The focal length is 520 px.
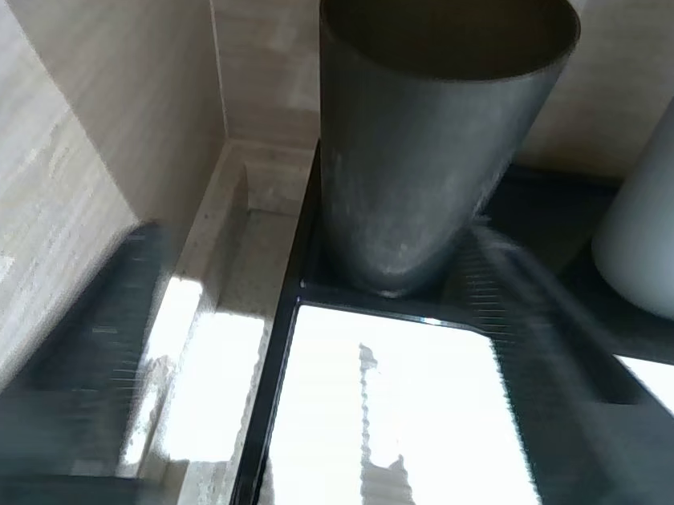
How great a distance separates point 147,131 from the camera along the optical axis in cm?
19.8

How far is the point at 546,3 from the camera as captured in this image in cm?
17.1

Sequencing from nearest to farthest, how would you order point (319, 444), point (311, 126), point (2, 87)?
point (2, 87)
point (319, 444)
point (311, 126)

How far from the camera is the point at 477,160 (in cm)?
16.0

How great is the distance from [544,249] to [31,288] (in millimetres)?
228

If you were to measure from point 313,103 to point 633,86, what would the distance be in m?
0.155

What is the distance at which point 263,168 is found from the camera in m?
0.313

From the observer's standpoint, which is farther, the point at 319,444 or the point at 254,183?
the point at 254,183

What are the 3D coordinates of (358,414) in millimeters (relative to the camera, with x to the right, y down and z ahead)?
(7, 62, 197)

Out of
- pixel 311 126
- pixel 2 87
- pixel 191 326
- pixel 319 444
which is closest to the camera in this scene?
pixel 2 87

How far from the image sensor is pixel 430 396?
0.680 ft

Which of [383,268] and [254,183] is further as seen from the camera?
[254,183]

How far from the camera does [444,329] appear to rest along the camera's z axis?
0.224 metres

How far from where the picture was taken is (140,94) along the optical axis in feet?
0.623

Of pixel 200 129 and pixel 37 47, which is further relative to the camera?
pixel 200 129

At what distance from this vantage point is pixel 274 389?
0.651ft

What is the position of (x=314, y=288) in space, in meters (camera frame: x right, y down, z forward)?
(-0.011, 0.016, 0.224)

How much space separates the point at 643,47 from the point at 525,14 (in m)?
0.108

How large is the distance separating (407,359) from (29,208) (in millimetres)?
149

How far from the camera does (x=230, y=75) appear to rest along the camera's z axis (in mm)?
280

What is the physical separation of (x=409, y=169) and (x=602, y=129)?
6.74 inches

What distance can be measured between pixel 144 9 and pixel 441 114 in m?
0.118

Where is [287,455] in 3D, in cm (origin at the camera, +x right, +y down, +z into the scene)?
(-1.8, 7.4, 18.5)
